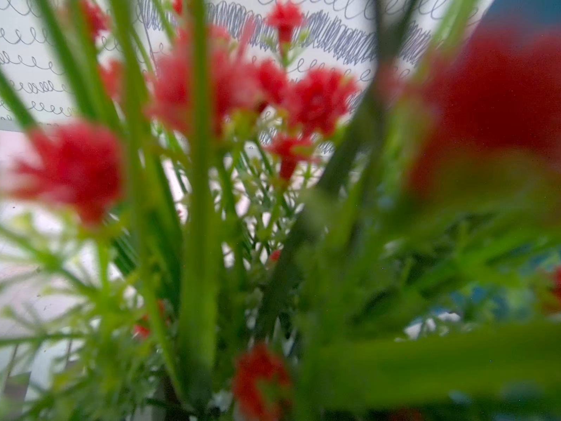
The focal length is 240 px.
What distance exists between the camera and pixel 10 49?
0.232m

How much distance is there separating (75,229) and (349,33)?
262 millimetres

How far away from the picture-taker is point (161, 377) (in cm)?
7.8

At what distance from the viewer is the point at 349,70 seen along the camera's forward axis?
9.69 inches

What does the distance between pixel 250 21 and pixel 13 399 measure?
31.1 centimetres

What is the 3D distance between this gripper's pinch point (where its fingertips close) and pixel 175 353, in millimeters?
44

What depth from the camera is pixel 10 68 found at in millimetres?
246

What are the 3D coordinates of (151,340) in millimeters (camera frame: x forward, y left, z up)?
(62, 35, -33)

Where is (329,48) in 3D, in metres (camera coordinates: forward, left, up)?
(0.233, -0.047, 0.149)

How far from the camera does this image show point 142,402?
0.066 m

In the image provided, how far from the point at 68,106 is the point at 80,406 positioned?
0.365 m

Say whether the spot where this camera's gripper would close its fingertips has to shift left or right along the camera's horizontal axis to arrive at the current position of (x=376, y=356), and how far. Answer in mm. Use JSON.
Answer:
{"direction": "right", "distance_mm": 28}

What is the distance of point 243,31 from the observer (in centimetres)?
21.6

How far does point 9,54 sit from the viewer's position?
0.773ft

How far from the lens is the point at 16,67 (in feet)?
0.804

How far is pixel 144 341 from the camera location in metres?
0.062

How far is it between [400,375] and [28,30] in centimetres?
39.0

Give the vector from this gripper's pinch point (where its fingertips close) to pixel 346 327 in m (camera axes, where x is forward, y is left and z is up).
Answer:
(-0.034, -0.025, 0.021)

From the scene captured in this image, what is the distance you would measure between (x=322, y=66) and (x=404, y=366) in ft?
0.853

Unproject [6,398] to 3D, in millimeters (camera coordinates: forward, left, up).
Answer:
(130, 166, -107)

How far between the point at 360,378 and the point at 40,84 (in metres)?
0.415
